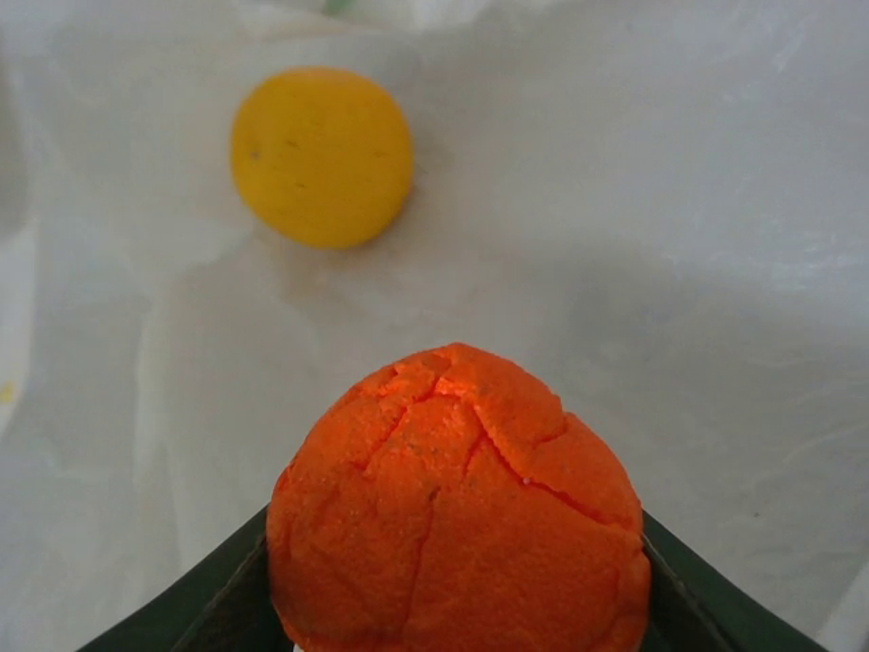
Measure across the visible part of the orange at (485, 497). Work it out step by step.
True span: about 5.4 cm
Edges: (272, 497), (637, 497)
Span in the image = 637 - 272 = 365 px
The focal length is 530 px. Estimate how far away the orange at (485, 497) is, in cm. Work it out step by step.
Depth = focal length * true span / span in the image = 530 * 5.4 / 365 = 7.8 cm
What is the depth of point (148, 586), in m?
0.244
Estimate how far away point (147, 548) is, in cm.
25.5
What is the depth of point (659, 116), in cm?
20.5
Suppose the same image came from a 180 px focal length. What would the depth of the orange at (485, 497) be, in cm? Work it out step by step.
Depth = focal length * true span / span in the image = 180 * 5.4 / 365 = 2.7 cm
